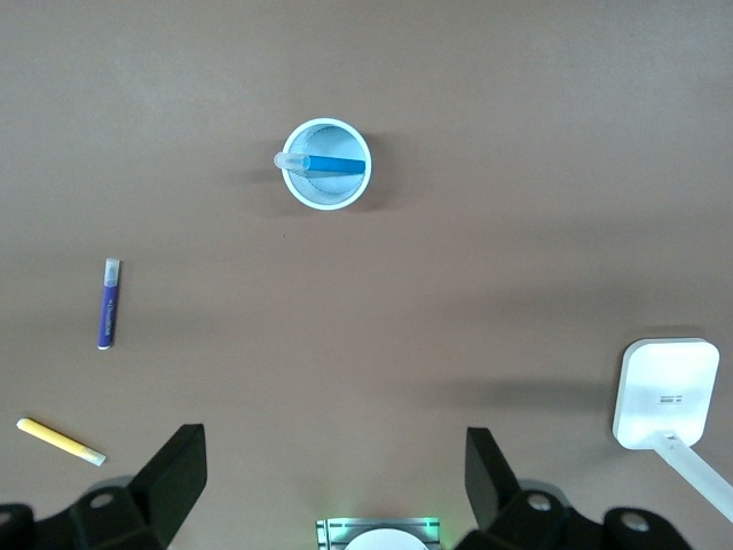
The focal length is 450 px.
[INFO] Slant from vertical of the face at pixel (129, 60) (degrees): 90°
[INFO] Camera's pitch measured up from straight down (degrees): 17°
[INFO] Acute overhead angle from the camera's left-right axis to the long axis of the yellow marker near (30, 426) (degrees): 31°
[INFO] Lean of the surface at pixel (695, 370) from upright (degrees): 89°
